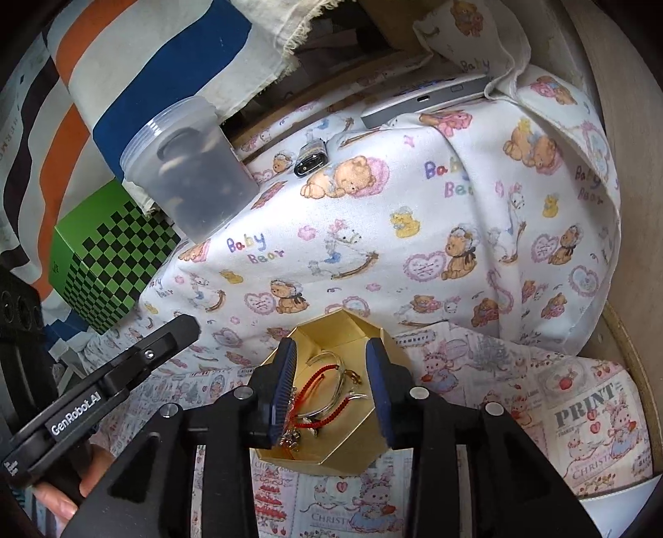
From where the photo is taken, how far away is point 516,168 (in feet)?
0.332

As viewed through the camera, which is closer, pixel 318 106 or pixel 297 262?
pixel 297 262

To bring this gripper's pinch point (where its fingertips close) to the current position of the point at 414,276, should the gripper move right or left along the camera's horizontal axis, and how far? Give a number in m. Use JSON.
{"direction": "right", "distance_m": 0.053}

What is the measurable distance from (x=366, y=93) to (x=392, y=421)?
0.237 metres

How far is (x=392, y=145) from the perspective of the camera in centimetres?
11.4

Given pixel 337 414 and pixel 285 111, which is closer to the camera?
pixel 337 414

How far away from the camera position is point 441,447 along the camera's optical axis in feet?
0.167

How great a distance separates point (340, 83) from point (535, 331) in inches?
11.92

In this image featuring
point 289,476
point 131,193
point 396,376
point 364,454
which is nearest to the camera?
point 396,376

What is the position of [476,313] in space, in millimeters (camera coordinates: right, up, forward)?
(119, -28, 184)

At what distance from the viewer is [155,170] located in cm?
14.4

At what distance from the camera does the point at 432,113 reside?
110mm

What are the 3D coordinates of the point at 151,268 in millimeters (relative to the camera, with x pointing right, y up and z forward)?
(-212, 12, 245)

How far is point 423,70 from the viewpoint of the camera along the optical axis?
0.157m

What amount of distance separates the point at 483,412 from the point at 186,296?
23.2cm

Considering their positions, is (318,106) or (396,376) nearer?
(396,376)

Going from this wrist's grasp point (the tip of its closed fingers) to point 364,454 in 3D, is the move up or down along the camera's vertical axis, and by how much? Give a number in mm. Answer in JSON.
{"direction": "down", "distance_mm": 63}

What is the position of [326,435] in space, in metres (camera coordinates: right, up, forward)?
(-0.004, -0.113, 0.158)

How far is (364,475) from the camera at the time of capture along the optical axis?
0.399ft

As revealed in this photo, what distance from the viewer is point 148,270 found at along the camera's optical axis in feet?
0.785

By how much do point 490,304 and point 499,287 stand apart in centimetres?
4.6

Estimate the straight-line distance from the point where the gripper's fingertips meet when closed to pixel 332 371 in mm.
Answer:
86

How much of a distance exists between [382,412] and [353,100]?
232mm

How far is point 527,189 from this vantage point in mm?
109

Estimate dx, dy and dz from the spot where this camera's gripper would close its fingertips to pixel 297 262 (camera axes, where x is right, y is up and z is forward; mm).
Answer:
(-23, 47, 33)

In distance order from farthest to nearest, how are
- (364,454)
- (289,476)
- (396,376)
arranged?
(289,476) → (364,454) → (396,376)

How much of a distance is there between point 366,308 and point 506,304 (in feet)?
0.343
